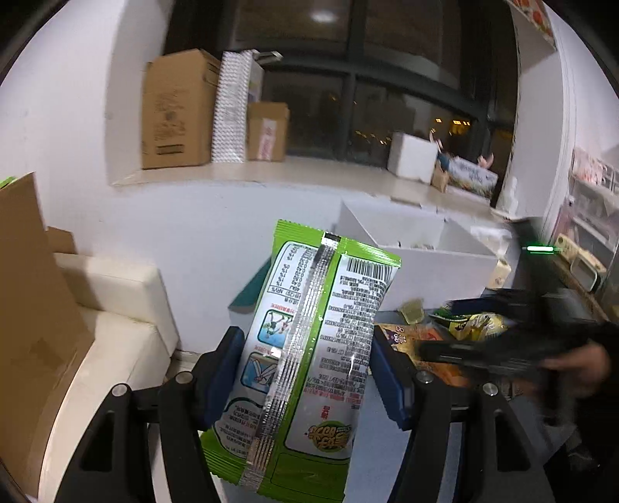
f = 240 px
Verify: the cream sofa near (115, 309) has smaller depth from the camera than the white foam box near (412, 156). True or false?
True
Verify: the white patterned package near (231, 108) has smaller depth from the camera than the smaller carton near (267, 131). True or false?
True
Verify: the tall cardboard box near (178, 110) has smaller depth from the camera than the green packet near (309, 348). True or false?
False
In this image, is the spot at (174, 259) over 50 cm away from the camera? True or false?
True
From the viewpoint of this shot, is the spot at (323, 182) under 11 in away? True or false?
False
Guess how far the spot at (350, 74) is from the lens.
755 mm
